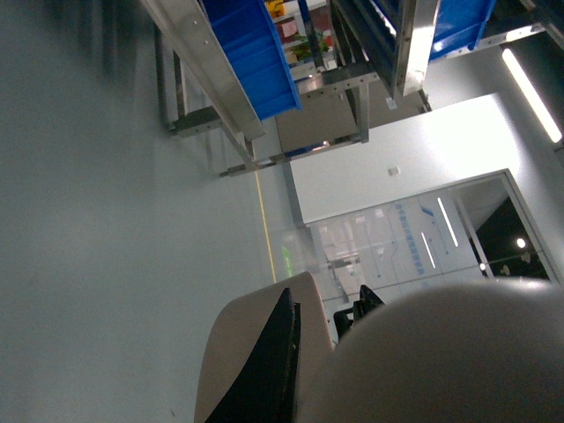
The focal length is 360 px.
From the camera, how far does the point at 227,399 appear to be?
0.250 ft

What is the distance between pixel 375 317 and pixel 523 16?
1528mm

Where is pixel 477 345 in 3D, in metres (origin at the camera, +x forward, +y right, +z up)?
(0.062, 0.033, -0.022)

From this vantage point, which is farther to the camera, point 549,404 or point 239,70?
point 239,70

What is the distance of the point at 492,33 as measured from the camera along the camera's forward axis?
3.900 ft

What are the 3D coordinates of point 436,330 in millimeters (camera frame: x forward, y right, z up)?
(66, 27, -21)

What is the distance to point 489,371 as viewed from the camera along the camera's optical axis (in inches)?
2.30

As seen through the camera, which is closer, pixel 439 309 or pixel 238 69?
pixel 439 309

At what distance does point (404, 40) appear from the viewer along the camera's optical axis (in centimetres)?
93.5

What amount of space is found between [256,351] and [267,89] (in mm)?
1099

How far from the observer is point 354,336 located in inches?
2.89

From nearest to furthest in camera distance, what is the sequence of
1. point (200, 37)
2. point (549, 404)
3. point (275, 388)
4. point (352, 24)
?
point (549, 404)
point (275, 388)
point (200, 37)
point (352, 24)

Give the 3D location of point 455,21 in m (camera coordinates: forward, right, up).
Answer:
(0.966, 0.455, 0.550)

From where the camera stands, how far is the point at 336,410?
0.065m

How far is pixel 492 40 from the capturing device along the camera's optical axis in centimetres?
121.2

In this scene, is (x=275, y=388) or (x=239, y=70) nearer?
(x=275, y=388)

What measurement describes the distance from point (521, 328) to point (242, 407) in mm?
57

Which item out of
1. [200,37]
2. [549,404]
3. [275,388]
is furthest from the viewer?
[200,37]

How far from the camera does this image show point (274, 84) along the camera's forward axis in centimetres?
107.5

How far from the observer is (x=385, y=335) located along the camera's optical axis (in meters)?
0.069

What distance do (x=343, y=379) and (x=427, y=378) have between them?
1.6 centimetres
